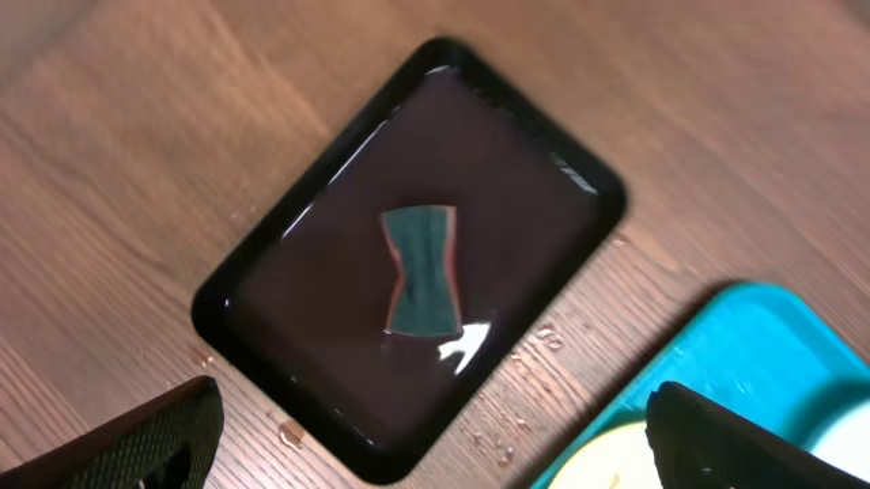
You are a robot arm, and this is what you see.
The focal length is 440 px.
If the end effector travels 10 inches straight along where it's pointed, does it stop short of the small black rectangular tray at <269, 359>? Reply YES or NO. NO
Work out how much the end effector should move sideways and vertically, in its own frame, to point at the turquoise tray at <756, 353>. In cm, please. right 24.8 centimetres, down 15.2 centimetres
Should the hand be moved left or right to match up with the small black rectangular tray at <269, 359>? left
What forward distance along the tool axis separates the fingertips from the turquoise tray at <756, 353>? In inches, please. ~7.7 inches
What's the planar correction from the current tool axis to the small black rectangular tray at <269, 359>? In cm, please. left 12.2 centimetres, down 14.6 centimetres
